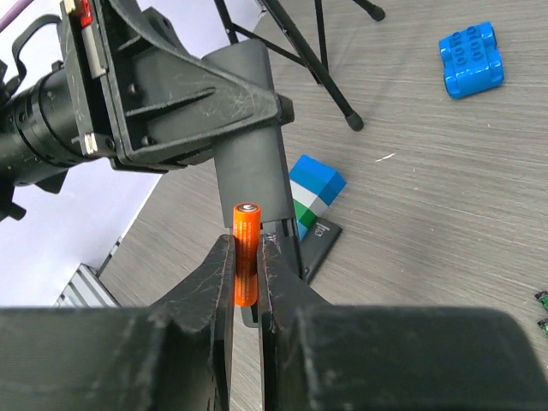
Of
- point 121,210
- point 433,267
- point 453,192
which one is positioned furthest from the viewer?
point 121,210

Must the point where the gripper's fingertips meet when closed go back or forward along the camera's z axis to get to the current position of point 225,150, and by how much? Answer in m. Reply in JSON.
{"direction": "forward", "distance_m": 0.047}

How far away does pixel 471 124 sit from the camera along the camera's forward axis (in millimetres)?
424

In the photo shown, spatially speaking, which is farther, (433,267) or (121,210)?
(121,210)

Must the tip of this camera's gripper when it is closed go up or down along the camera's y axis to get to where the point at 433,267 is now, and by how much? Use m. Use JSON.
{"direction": "down", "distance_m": 0.045}

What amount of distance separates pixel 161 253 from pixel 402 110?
1.434ft

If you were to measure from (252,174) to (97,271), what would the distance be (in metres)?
0.673

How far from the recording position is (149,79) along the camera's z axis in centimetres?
19.8

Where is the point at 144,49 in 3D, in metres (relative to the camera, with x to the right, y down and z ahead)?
(-0.071, -0.085, 0.198)

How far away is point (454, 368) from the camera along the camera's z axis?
1.25 inches

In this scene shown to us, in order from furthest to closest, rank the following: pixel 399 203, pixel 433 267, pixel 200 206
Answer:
pixel 200 206 > pixel 399 203 > pixel 433 267

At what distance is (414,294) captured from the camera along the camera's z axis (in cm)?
37.5

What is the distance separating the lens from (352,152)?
498mm

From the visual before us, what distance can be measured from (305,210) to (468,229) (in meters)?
0.176

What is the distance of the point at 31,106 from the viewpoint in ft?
0.706

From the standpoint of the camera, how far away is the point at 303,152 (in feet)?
1.792

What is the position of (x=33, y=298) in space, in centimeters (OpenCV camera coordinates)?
(-47.9, 18.5, 70.7)

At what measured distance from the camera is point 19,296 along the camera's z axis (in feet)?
2.253

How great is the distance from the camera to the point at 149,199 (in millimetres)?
723

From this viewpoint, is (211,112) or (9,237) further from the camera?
(9,237)

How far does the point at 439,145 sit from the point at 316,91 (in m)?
0.232

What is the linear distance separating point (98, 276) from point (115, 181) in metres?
0.196

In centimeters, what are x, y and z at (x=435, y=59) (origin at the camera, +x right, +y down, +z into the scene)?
(21.0, -19.1, 49.3)

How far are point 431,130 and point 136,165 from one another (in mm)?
368

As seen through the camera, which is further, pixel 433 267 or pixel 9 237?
pixel 9 237

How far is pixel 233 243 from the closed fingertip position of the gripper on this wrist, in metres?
0.013

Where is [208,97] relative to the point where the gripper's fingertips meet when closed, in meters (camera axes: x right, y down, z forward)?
(-0.023, -0.073, 0.040)
